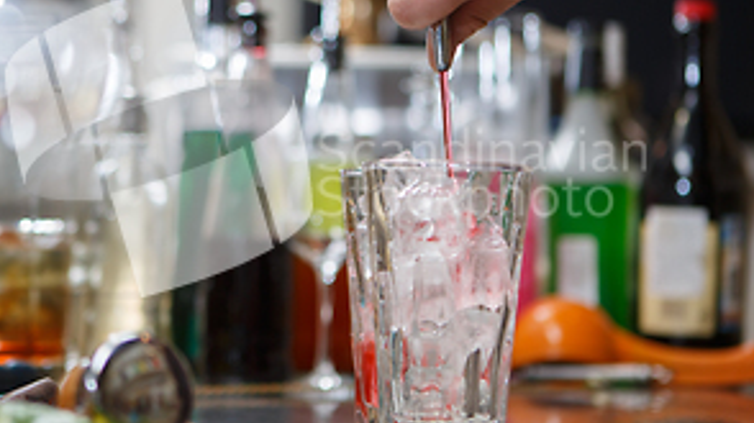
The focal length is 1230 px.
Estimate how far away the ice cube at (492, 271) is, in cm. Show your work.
Endpoints: (489, 223), (494, 308)
Real size ≈ 4.2 cm
Size in the image = √((494 - 489)² + (308 - 223)²) = 85 px
Depth = focal length · real size / size in the image = 1230 · 4.2 / 85 = 60.8 cm
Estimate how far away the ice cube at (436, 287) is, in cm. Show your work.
Endpoints: (432, 251), (432, 333)
Real size ≈ 4.0 cm
Size in the image = 333 - 251 = 82 px
Depth = focal length · real size / size in the image = 1230 · 4.0 / 82 = 60.0 cm
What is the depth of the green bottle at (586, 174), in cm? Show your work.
Endpoints: (594, 27), (582, 302)
Real size ≈ 27.6 cm
Size in the image = √((594 - 582)² + (302 - 27)²) = 275 px
Depth = focal length · real size / size in the image = 1230 · 27.6 / 275 = 123.4 cm
